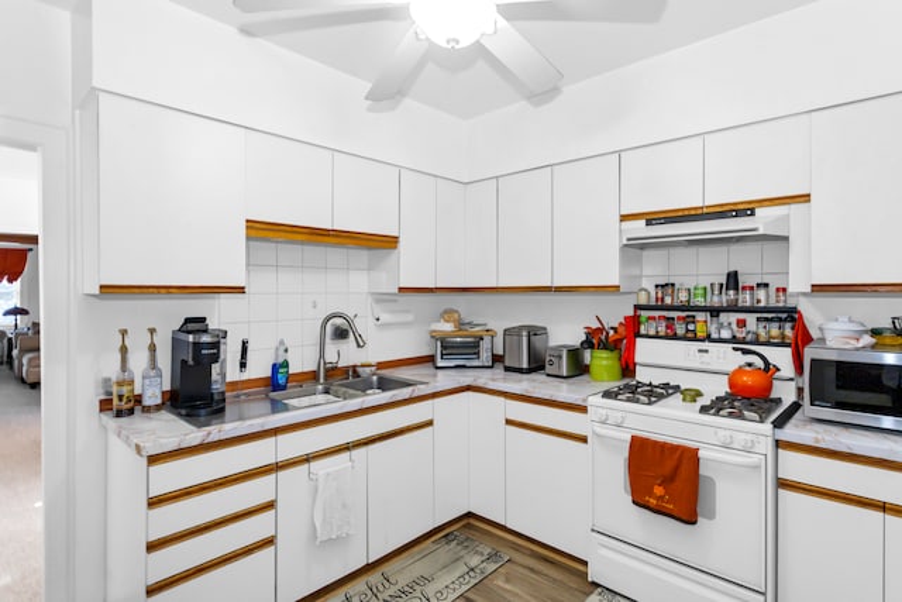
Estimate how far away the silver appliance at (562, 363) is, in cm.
276.9
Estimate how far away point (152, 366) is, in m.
2.021
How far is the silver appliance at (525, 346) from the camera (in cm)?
294.3
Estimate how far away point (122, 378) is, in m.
1.965
